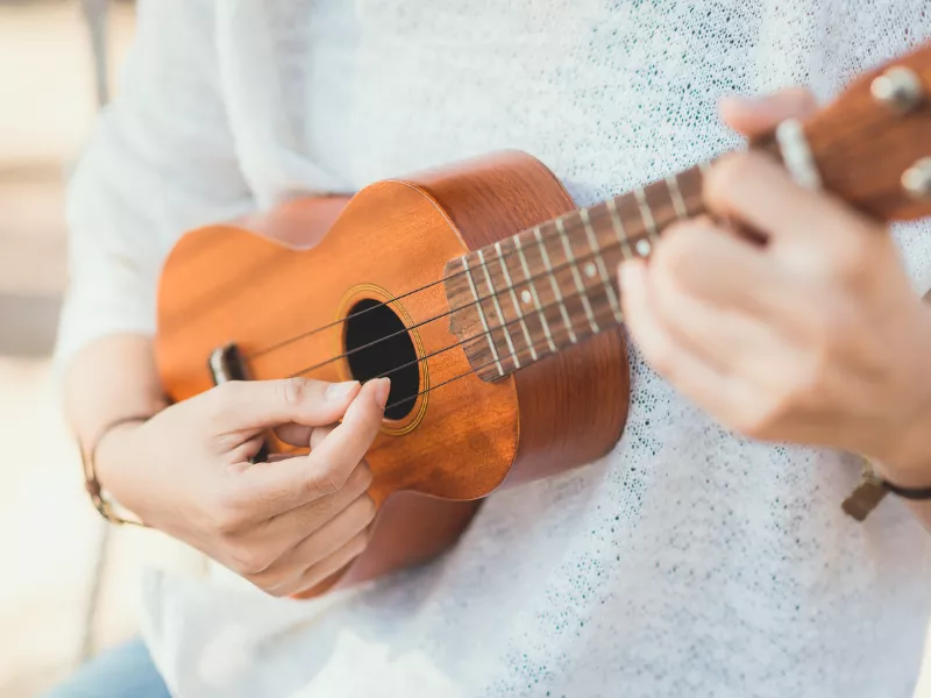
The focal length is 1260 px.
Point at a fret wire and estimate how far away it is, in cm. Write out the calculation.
Pixel: (516, 300)
Edge pixels: (496, 242), (535, 360)
Apparent span = sqrt((535 - 496)**2 + (360 - 242)**2) = 124 px
True span ~ 4.3 cm
Depth = focal length * true span / apparent span = 1260 * 4.3 / 124 = 43.7 cm
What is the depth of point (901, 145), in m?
0.352
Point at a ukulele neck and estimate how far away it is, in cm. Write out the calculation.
Pixel: (559, 276)
Edge pixels: (461, 343), (705, 166)
Apparent span = sqrt((705 - 461)**2 + (343 - 166)**2) = 301 px
True span ~ 10.0 cm
Depth = focal length * true span / apparent span = 1260 * 10.0 / 301 = 41.9 cm
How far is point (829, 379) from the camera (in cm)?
34.9
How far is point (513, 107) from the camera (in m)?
0.513
